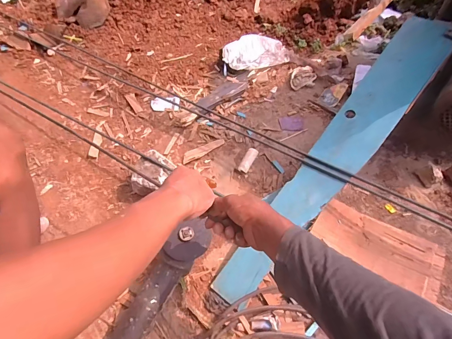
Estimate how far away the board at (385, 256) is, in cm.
65.3
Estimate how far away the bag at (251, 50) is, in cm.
105.8
